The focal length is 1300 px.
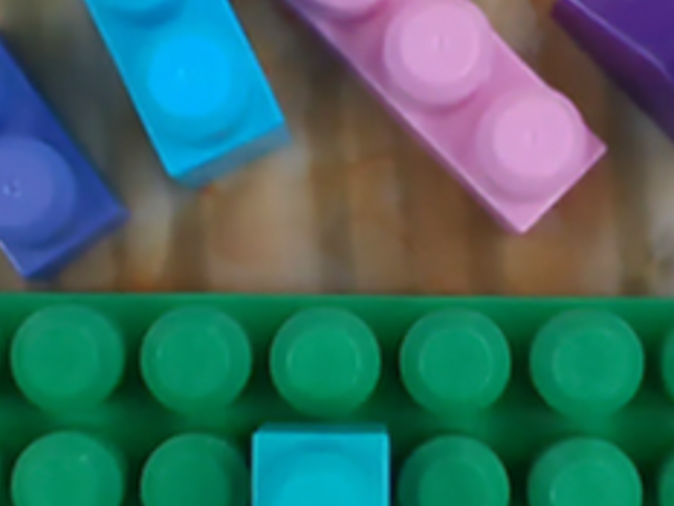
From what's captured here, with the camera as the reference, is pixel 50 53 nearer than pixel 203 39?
No

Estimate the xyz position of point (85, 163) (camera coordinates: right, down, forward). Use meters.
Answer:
(-0.065, -0.023, 0.341)

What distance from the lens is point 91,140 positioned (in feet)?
1.173

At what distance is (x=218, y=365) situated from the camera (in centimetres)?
31.2

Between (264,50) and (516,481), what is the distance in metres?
0.133

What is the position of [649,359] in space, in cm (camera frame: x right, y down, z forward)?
(7.7, 2.6, 32.1)

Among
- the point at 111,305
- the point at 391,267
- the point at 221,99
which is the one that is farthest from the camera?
the point at 391,267

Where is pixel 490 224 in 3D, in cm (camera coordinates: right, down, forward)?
(4.1, -0.8, 35.4)

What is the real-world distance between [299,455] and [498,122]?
0.308 ft

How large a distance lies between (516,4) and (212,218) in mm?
100

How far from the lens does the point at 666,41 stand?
320mm

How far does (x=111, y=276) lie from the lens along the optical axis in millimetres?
355

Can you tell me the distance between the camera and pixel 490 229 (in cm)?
35.4

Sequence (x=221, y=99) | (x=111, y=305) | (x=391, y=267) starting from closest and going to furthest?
(x=221, y=99)
(x=111, y=305)
(x=391, y=267)

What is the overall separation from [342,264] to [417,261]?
20 millimetres

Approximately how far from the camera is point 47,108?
0.343m

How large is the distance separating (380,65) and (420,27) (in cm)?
2.1

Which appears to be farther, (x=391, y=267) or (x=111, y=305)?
(x=391, y=267)

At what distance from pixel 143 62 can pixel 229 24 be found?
23mm

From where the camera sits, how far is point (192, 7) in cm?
31.8

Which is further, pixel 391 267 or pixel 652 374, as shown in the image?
pixel 391 267

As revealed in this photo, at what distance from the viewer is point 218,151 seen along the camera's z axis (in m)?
0.318

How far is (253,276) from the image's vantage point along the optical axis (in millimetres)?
355
